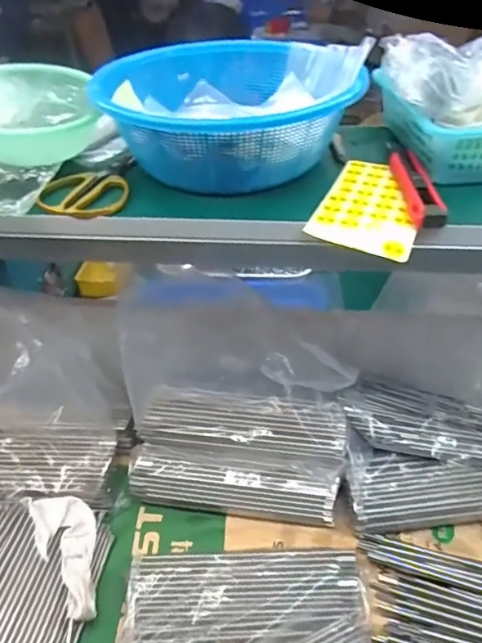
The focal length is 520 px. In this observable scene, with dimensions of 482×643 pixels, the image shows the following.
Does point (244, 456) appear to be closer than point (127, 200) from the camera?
No

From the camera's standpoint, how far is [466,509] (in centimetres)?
68.5

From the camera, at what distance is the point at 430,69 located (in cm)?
46.0

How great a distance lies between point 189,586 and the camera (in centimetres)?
62.1

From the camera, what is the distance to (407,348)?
67.5 cm

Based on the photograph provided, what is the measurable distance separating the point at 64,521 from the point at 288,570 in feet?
0.98

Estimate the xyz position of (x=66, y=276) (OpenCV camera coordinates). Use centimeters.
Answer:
(-35.4, -9.0, 104.7)

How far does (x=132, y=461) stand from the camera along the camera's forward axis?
734mm

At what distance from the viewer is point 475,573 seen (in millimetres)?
653

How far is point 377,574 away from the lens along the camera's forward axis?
0.66 m

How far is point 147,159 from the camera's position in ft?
1.69

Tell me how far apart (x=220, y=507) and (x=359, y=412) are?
23.9 centimetres

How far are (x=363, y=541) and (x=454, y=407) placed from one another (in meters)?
0.22

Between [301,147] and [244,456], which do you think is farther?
[244,456]

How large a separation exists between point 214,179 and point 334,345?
12.26 inches

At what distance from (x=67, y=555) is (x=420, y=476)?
1.550ft

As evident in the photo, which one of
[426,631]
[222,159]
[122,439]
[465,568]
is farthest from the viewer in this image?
[122,439]

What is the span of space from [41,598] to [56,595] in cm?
1.8

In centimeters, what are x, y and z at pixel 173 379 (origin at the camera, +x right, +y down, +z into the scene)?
(-9.2, 7.9, 70.4)

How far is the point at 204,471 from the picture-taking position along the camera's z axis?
717 mm

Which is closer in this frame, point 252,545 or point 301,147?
point 301,147

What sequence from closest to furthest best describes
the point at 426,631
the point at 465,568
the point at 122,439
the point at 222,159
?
the point at 222,159 < the point at 426,631 < the point at 465,568 < the point at 122,439

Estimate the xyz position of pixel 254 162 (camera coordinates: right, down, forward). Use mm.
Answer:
(13, -150, 488)
